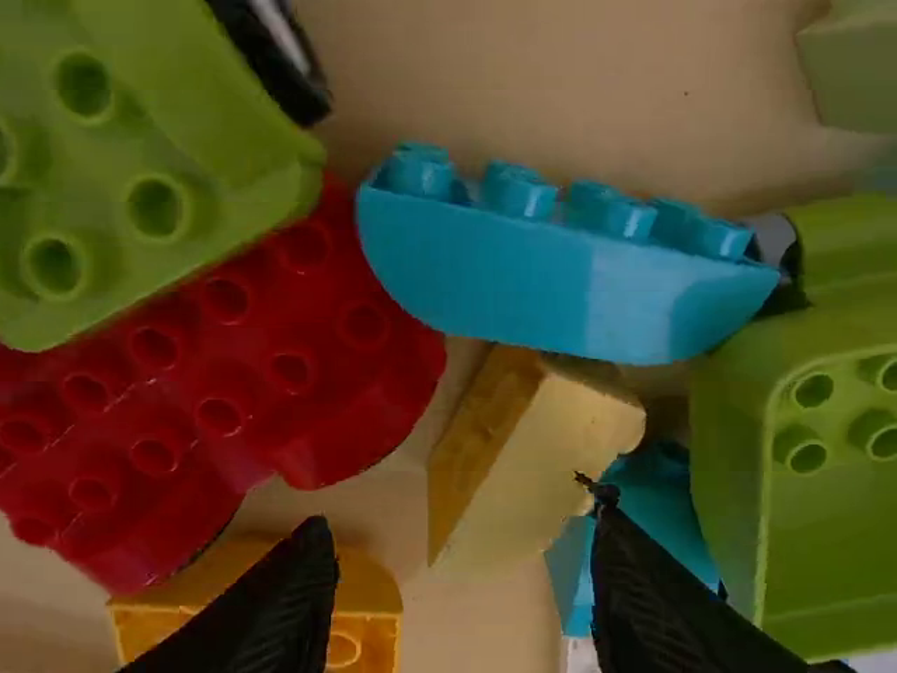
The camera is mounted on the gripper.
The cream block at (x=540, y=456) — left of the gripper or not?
no

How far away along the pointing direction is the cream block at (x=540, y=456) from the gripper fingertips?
7 millimeters

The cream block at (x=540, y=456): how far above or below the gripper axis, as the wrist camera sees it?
up: 13 millimeters

